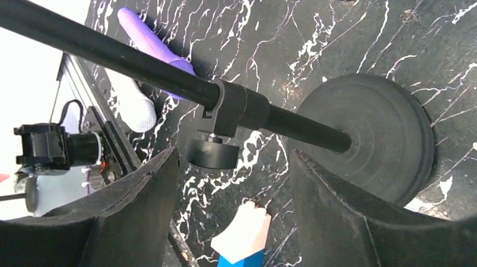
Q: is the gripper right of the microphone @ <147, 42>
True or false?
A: True.
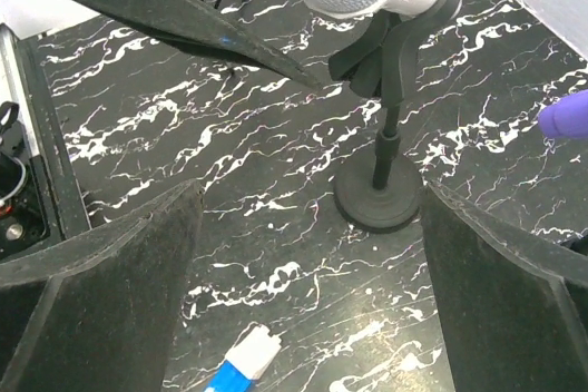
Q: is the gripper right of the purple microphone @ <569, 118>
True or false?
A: False.
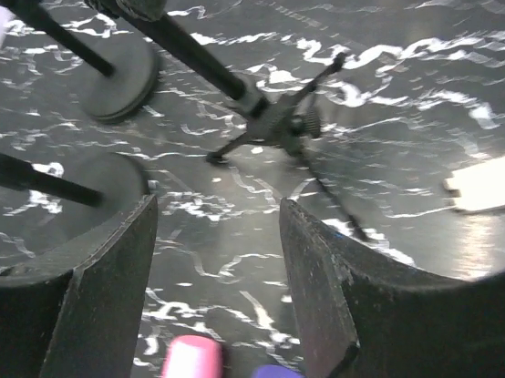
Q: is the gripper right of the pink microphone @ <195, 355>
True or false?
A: True.
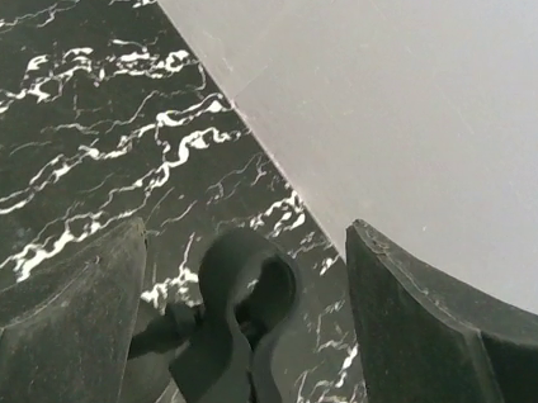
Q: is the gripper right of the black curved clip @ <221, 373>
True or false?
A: True.
